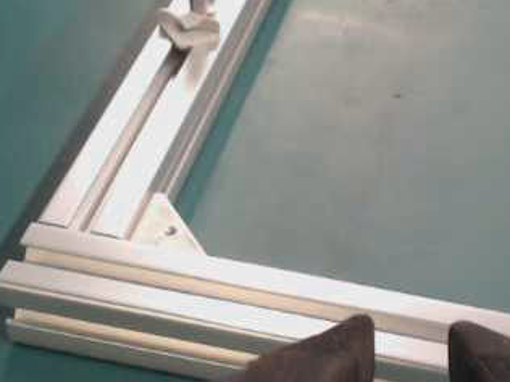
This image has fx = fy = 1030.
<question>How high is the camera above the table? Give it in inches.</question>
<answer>about 10.9 in</answer>
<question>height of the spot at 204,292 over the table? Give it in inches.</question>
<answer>about 0.9 in</answer>
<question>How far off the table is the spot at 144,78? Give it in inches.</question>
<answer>about 1.1 in</answer>
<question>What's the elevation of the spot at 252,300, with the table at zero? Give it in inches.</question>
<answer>about 0.9 in</answer>
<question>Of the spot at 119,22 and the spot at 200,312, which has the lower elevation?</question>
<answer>the spot at 119,22</answer>
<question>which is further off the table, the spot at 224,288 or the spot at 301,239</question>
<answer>the spot at 224,288</answer>
